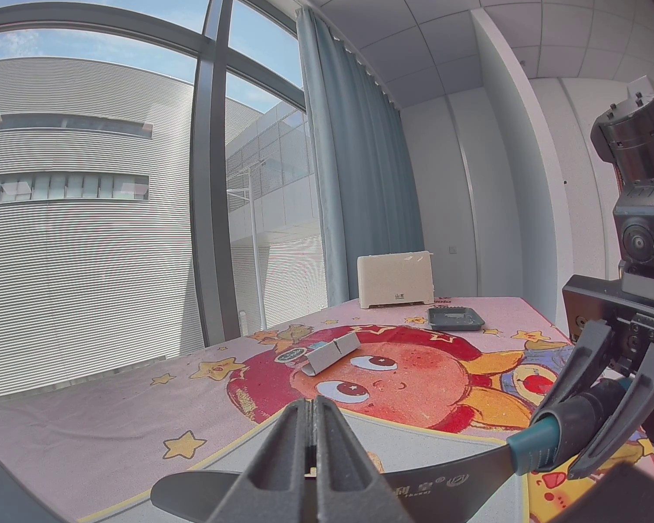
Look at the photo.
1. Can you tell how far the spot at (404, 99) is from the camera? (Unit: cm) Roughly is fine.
274 centimeters
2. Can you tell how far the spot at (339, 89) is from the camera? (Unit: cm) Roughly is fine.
137 centimeters
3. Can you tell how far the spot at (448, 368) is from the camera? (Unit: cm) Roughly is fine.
25 centimeters
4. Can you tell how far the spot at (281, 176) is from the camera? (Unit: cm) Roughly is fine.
118 centimeters
